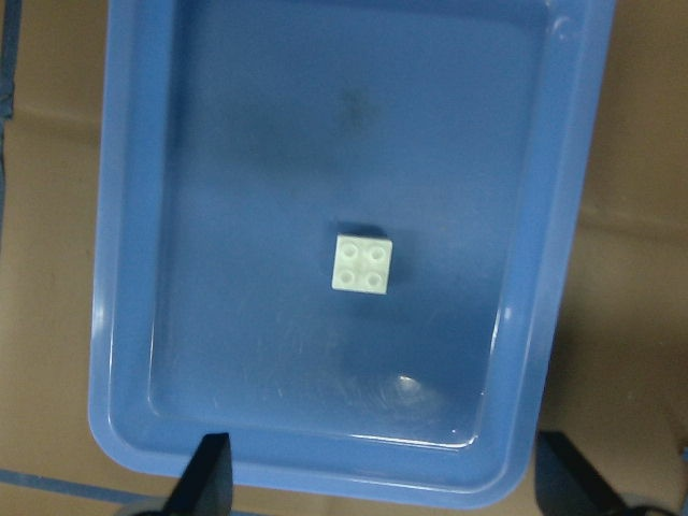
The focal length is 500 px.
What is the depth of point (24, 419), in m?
0.335
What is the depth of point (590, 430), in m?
0.328
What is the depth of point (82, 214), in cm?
31.3
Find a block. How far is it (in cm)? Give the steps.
Location: (361, 257)
Opposite edges: (359, 292), (365, 237)
Span in pixels = √((365 - 359)² + (292 - 237)²) = 55 px
Real span ≈ 3.3 cm
Depth = focal length × real span / span in pixels = 500 × 3.3 / 55 = 30.0 cm
